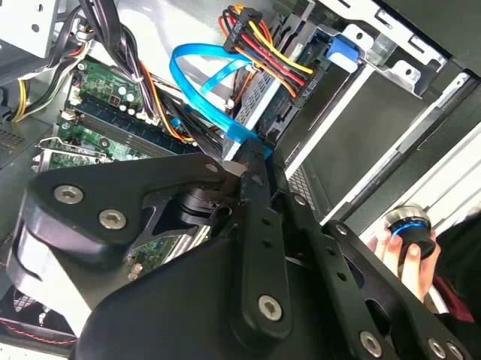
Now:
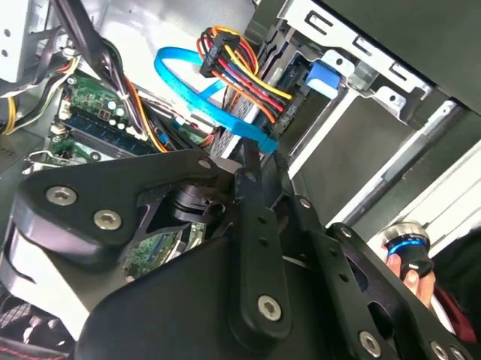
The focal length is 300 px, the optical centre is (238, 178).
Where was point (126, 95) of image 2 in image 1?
[140, 78]
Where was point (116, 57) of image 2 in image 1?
[131, 41]
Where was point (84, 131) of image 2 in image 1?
[95, 116]
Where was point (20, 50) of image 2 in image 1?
[50, 27]
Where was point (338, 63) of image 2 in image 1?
[358, 37]
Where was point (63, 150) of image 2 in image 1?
[72, 136]
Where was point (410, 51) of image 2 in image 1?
[429, 23]
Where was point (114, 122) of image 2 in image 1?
[124, 108]
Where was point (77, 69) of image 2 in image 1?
[88, 54]
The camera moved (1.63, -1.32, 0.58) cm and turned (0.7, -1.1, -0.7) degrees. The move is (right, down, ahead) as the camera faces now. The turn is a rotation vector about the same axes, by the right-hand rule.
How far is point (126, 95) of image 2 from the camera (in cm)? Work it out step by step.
Match in image 1: (140, 78)
Lens distortion: small
Corrected for the turn = (140, 78) rotated by (-0.7, 1.1, 0.7) degrees = (148, 82)
Parallax in x = 148 − 126 = 22 px
Pixels from centre = 148 − 238 = -90 px
Depth = (focal length × move right − pixels from centre × move ahead) ÷ parallax = (300 × 1.63 − (-90) × 0.58) ÷ 22 = (489 − (-52.2)) ÷ 22 = 541.2 ÷ 22 = 24.6 cm
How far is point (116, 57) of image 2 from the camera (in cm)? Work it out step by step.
Match in image 1: (131, 41)
Lens distortion: small
Corrected for the turn = (131, 41) rotated by (-0.7, 1.1, 0.7) degrees = (140, 45)
Parallax in x = 140 − 116 = 24 px
Pixels from centre = 140 − 238 = -98 px
Depth = (focal length × move right − pixels from centre × move ahead) ÷ parallax = (300 × 1.63 − (-98) × 0.58) ÷ 24 = (489 − (-56.84)) ÷ 24 = 545.84 ÷ 24 = 22.7 cm
